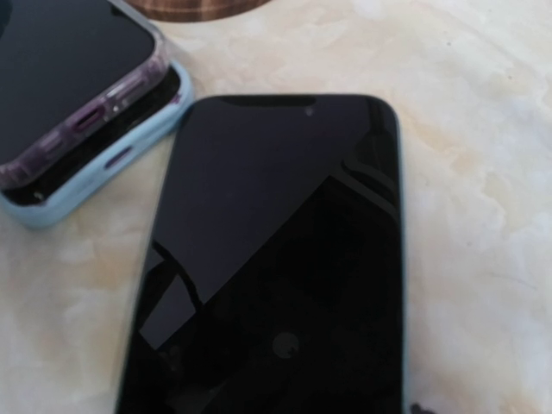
> I'd like the distance from the camera to the spot at 424,241. Report lengths in millimetres. Leave out the unit.
130
> Estimate the distance from the camera to the spot at 449,277. Report lengths in millimetres. Leave out the unit.
124
> Is distance camera to the spot at 379,88 smaller than 90mm? (yes/no)
no
> please estimate depth for the spot at 23,273
Report lengths in millimetres. Leave out the unit.
124
